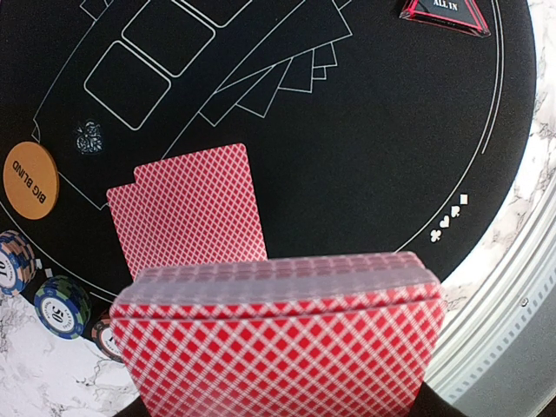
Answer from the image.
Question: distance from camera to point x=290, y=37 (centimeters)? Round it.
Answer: About 14 cm from the camera.

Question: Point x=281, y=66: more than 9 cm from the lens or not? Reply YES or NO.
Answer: YES

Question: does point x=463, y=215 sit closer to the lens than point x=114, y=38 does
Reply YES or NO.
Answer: NO

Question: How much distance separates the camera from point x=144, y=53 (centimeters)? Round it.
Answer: Close to 13 cm.

